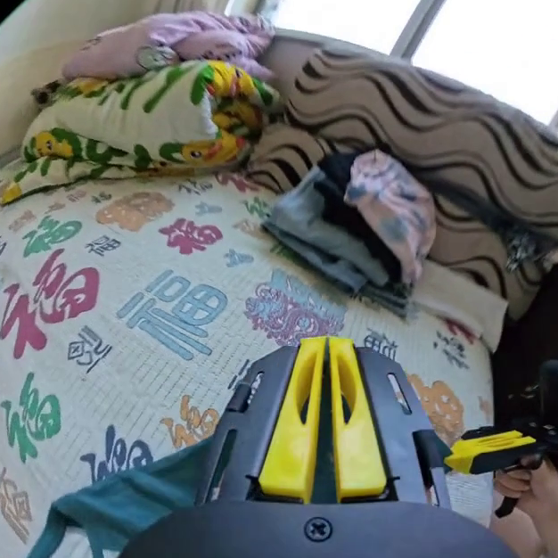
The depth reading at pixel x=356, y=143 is 67.8 cm.
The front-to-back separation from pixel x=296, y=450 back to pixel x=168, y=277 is 37.7 cm.
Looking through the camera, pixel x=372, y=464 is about 5.2 cm away.
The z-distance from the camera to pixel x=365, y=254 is 51.6 cm.
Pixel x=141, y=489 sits 19.1 cm from the camera.
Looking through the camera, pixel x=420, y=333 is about 48.3 cm away.
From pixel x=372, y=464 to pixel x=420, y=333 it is 52.0 cm.
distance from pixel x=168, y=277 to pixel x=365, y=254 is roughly 38.9 cm
